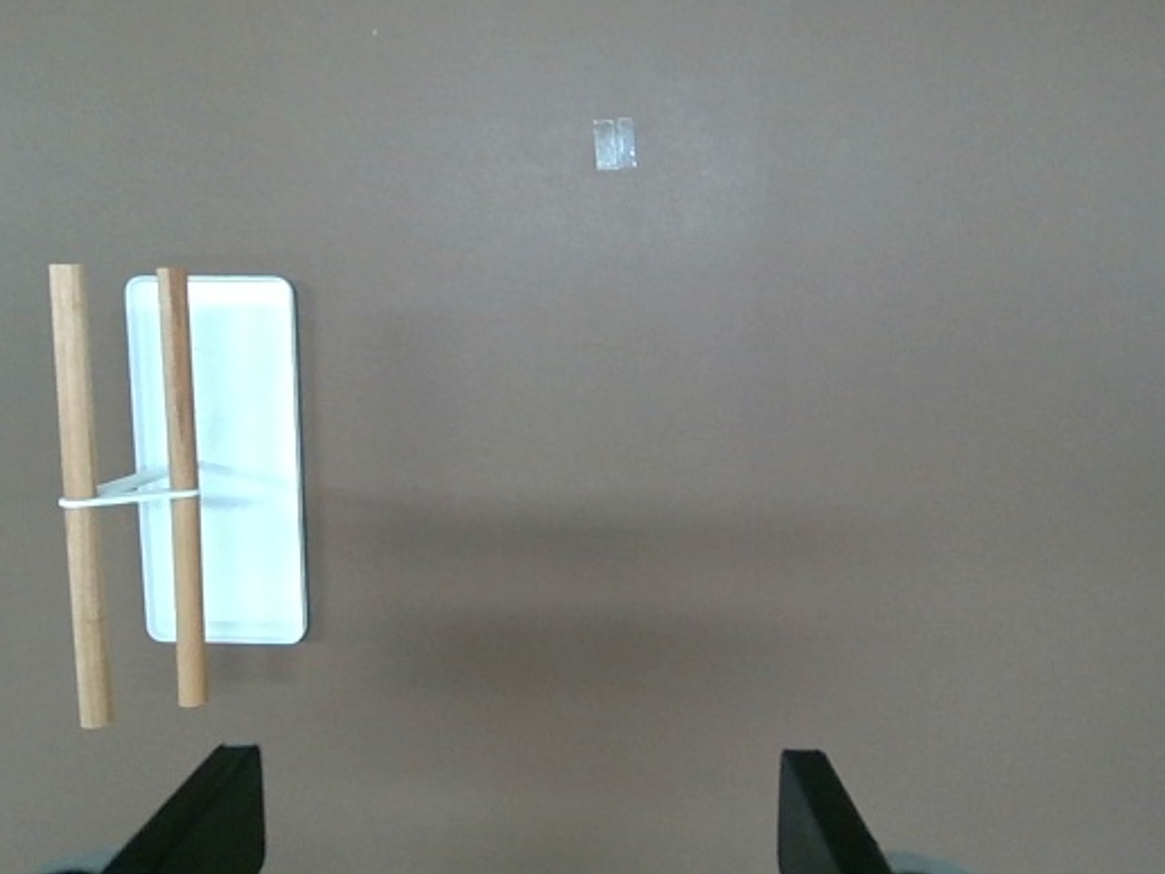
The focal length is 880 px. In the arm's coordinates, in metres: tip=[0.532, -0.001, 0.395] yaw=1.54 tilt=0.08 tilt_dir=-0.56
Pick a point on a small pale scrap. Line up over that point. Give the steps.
Small pale scrap: at (617, 145)
Where the gripper would land: (590, 433)
Error right in the picture ~ 0.021 m
Error up in the picture ~ 0.179 m
Picture right, in the arm's axes = (cos(yaw), sin(yaw)) = (cos(1.54), sin(1.54)) = (0.031, 1.000)
Picture up, in the arm's axes = (-sin(yaw), cos(yaw)) = (-1.000, 0.031)
Move = error right * picture right + error up * picture up = 0.021 * (0.031, 1.000) + 0.179 * (-1.000, 0.031) = (-0.178, 0.027) m
Goal = tip + move = (0.532, -0.001) + (-0.178, 0.027) = (0.354, 0.026) m
Distance to move = sqrt((-0.178)**2 + 0.027**2) = 0.180 m
Lined up before moving (within 0.02 m)? 0.180 >= 0.02, so no
